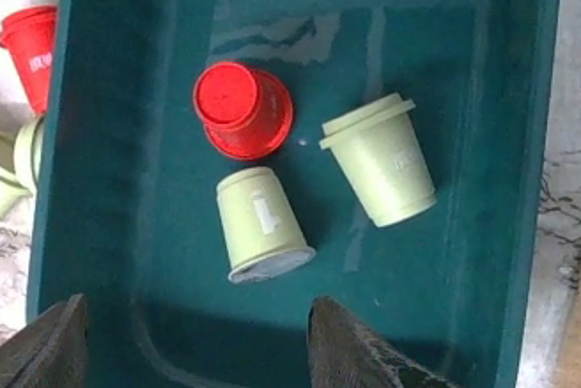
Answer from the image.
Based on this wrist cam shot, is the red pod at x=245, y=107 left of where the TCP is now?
Nope.
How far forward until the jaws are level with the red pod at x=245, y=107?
~11.2 cm.
